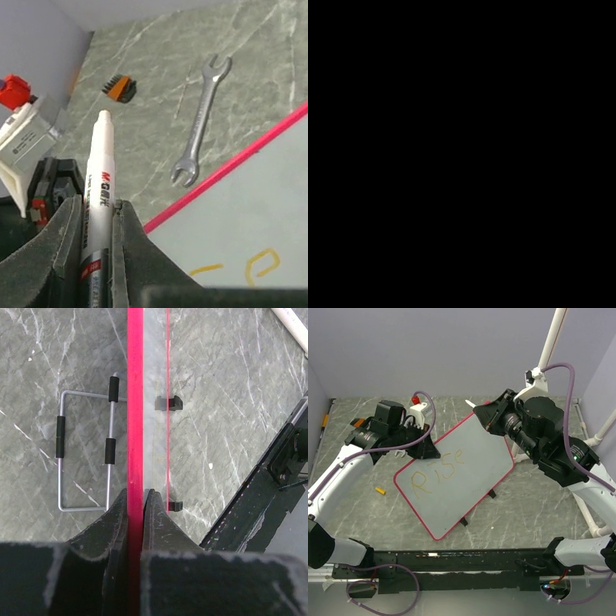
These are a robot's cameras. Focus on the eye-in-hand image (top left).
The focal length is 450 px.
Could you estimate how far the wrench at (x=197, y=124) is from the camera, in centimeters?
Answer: Approximately 70.2 centimeters.
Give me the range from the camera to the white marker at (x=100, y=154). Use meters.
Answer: Its depth is about 0.158 meters.
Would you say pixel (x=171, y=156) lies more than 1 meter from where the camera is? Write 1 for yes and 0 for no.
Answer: 0
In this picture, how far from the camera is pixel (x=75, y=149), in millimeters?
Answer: I'd estimate 849 millimeters.
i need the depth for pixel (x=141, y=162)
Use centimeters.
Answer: Close to 74.1 centimeters.
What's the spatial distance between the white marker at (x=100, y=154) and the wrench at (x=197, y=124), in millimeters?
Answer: The distance is about 552 millimeters.
